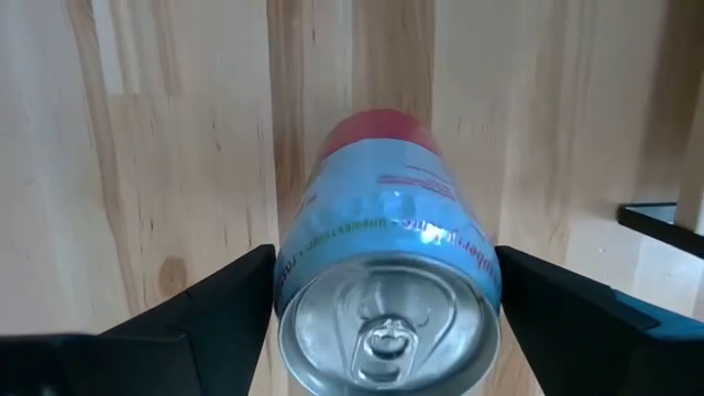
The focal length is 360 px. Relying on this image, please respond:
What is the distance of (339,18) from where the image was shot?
0.18m

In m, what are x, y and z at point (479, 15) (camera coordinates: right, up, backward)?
(0.063, 0.097, -0.188)

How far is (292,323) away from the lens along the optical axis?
0.09 meters

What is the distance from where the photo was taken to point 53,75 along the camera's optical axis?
0.19 metres

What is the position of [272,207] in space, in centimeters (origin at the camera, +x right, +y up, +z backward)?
(-5.0, -0.5, -20.7)

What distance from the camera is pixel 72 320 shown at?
218 millimetres

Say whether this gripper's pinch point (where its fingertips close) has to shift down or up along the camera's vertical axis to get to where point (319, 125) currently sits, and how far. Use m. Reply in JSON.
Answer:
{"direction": "up", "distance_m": 0.059}

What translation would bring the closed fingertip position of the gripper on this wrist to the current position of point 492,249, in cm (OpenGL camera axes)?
(2.5, 0.5, 1.5)

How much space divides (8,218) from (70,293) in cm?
5.4

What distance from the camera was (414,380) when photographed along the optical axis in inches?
3.73

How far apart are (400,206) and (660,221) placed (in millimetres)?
180

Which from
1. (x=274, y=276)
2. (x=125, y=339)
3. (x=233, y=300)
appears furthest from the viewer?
(x=274, y=276)

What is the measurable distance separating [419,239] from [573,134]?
0.17m

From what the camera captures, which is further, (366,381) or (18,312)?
(18,312)

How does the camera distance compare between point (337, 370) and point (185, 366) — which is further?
point (337, 370)

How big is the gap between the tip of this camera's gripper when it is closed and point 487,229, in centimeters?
12.5

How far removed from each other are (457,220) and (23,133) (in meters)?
0.23

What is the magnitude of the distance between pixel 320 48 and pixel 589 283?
0.16m

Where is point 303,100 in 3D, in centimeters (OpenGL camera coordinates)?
(-3.0, 5.3, -19.4)

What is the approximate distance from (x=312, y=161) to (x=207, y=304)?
0.465 ft

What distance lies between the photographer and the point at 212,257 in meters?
0.21

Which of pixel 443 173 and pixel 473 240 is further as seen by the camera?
pixel 443 173

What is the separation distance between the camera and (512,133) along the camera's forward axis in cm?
20.3

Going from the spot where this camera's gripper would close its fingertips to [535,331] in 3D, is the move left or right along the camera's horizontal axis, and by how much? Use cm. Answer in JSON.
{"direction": "right", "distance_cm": 3.1}

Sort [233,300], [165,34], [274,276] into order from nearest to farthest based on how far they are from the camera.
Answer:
[233,300] < [274,276] < [165,34]

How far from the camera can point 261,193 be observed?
205mm

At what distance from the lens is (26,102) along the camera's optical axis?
189 mm
